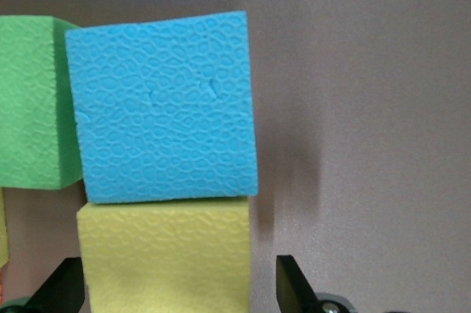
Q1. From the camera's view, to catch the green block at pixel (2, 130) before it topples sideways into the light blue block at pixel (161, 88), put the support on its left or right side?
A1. right

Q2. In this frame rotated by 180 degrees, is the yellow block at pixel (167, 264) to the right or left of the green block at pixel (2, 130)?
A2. left

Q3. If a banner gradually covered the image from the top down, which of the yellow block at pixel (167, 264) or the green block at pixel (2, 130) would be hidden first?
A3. the green block

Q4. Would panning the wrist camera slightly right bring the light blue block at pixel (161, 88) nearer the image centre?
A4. no

